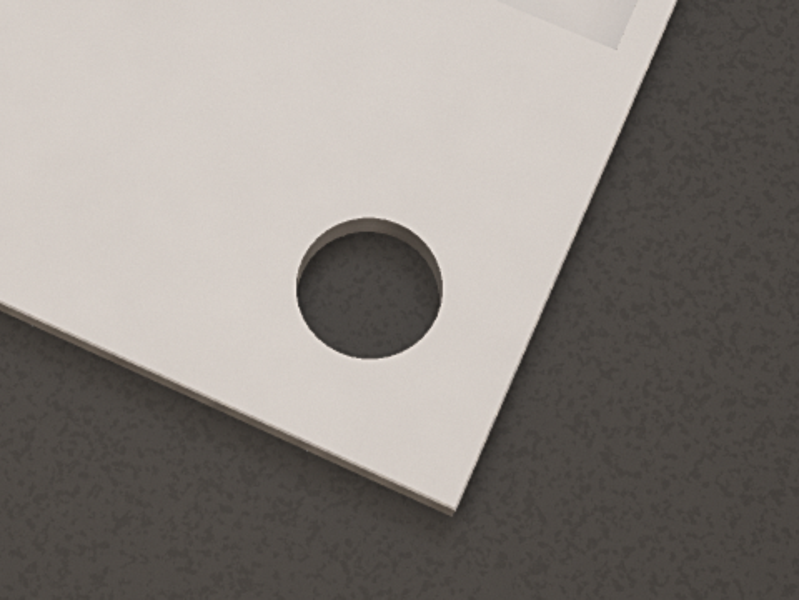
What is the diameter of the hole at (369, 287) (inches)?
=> about 1.3 inches
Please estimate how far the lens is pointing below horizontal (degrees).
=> about 74°
